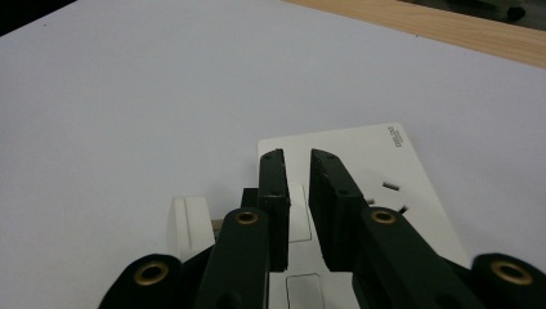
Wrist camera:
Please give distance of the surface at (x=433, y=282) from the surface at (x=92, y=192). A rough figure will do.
about 0.20 meters

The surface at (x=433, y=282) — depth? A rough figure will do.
about 0.05 meters

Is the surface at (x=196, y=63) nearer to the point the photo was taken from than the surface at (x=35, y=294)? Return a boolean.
false

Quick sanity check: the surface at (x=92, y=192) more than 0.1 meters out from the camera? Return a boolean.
true

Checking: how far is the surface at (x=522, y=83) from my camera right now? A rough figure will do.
about 0.20 meters

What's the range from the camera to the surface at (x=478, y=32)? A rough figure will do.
about 0.28 meters

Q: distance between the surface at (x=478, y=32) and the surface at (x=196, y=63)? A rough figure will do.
about 0.28 meters

